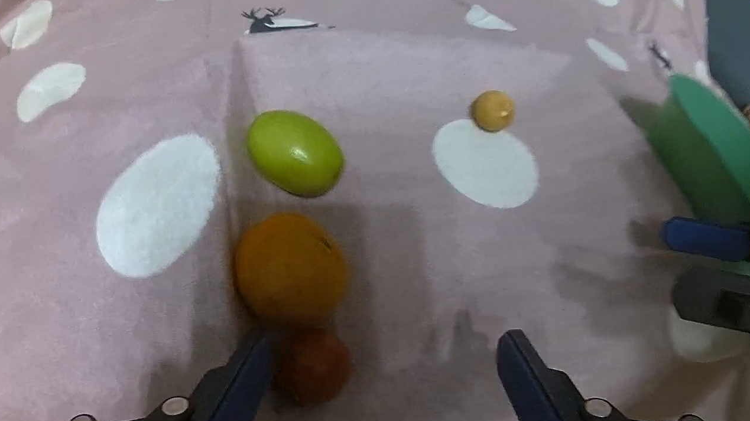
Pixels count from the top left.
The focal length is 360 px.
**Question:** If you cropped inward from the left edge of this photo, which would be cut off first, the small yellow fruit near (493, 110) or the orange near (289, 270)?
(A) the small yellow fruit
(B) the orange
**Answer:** (B) the orange

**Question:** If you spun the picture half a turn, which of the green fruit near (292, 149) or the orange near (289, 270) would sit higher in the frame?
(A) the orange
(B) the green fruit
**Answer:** (A) the orange

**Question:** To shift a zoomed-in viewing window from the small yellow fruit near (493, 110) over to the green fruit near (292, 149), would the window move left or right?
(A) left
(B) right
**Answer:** (A) left

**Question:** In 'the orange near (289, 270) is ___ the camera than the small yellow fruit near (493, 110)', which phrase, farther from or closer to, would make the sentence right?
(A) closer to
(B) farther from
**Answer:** (A) closer to

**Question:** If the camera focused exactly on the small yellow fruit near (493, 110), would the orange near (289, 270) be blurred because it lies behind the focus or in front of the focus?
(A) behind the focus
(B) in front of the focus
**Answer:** (B) in front of the focus

